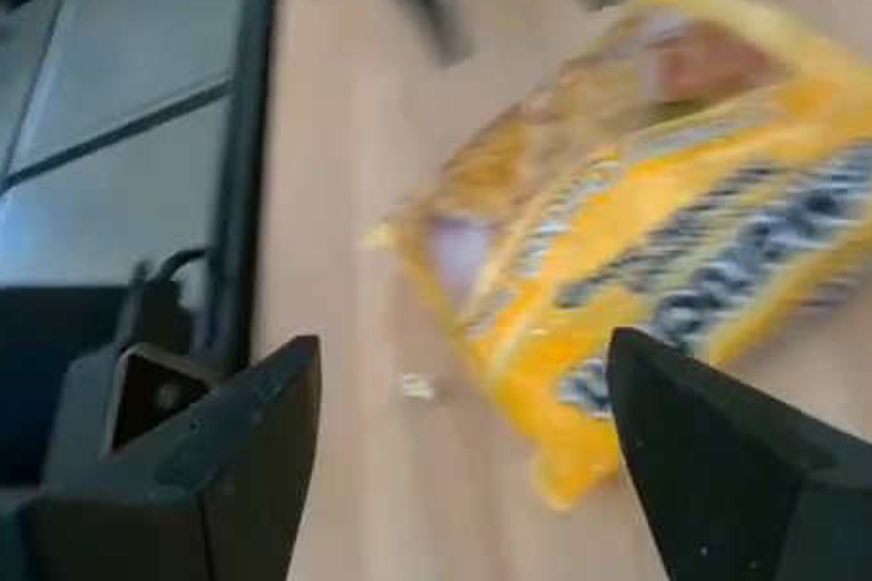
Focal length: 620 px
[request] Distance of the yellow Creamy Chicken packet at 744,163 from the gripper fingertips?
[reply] 11.1cm.
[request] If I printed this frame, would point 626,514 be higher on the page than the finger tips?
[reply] No.
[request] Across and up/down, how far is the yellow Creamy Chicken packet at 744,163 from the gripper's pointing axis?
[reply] 8.3cm right / 2.1cm up.
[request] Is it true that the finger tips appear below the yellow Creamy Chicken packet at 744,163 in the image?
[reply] Yes.
